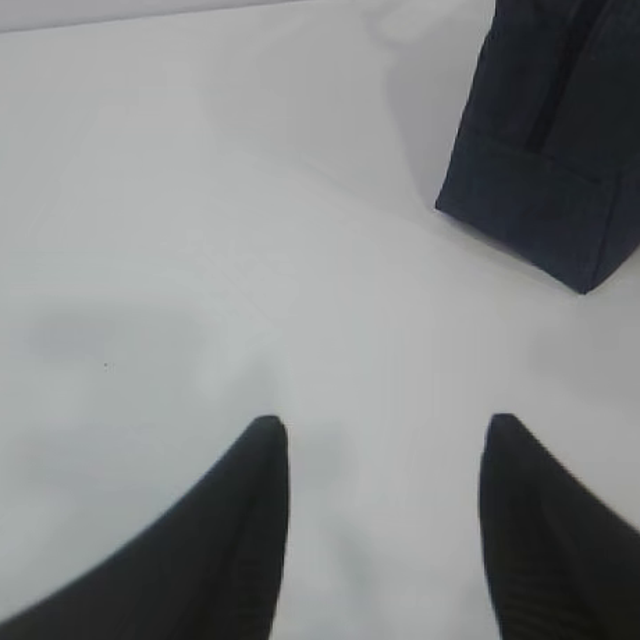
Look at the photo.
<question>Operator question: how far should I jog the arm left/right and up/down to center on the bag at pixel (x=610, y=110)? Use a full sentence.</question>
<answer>The lateral and vertical move bringing the gripper in line with the bag at pixel (x=610, y=110) is 4.9 inches to the right and 1.1 inches up.</answer>
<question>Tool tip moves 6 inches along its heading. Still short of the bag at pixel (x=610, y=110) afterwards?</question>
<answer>yes</answer>
